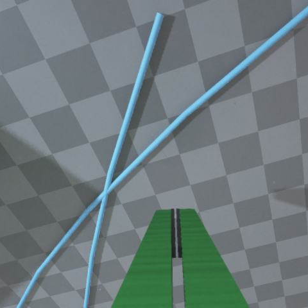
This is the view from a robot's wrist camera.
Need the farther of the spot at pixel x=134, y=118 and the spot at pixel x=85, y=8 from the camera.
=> The spot at pixel x=134, y=118, I'd say.
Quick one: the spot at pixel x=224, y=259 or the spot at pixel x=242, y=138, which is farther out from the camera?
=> I think the spot at pixel x=224, y=259.
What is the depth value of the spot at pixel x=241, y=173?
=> The spot at pixel x=241, y=173 sits about 13.8 centimeters away.
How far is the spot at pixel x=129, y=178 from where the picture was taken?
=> About 14.2 centimeters.
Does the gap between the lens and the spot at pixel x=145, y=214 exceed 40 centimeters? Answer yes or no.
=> No
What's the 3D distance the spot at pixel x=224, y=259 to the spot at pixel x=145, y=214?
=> ~6.9 centimeters
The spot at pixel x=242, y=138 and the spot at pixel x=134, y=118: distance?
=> Approximately 5.8 centimeters.
